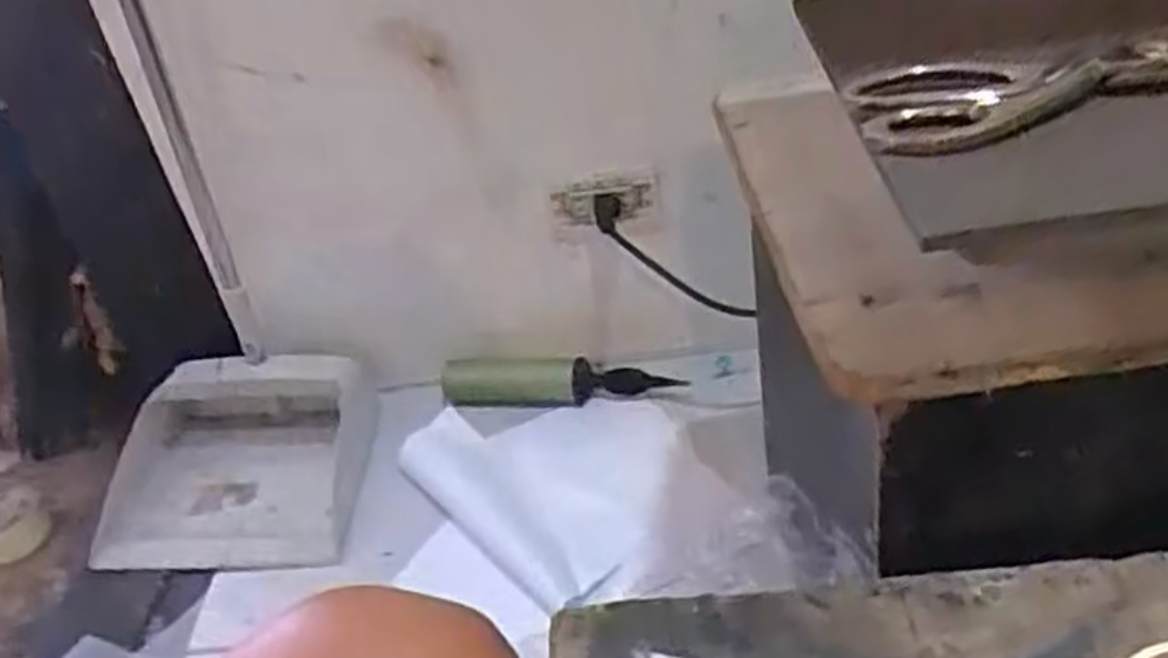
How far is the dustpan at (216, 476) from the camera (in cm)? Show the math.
Opposite edges: (115, 467), (367, 465)
True size ≈ 27.4 cm
Size in pixels = √((367 − 115)² + (467 − 465)²) = 252 px
Focal length ≈ 1060 px
Distance = focal length × true size / size in pixels = 1060 × 27.4 / 252 = 115.3 cm
